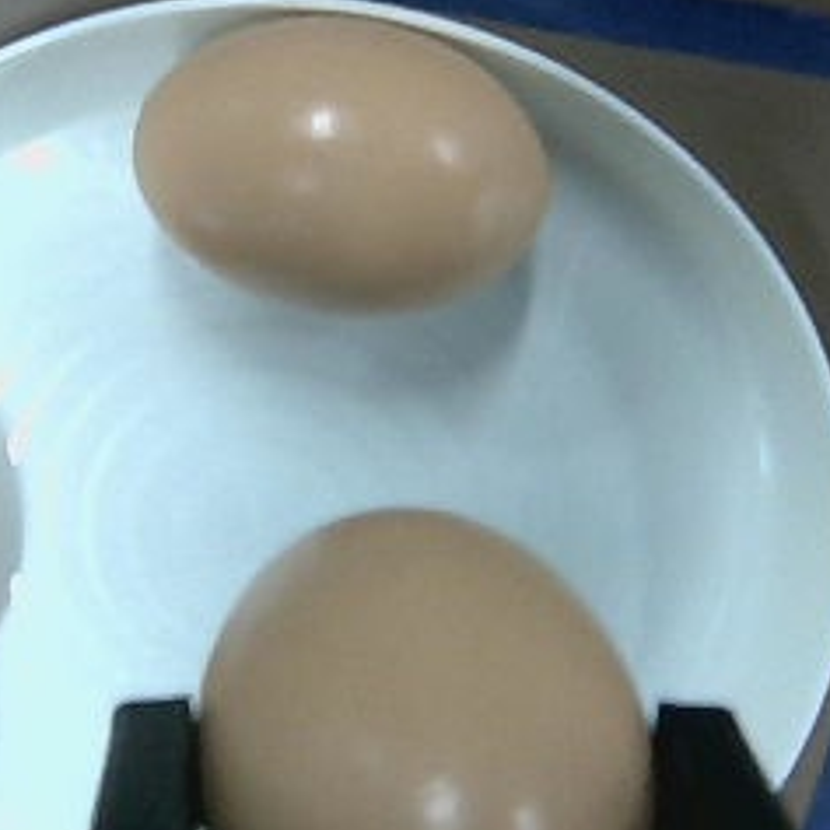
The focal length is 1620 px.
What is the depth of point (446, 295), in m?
0.233
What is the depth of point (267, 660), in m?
0.142
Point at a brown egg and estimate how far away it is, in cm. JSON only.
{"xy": [422, 723], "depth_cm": 13.2}
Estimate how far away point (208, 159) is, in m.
0.224
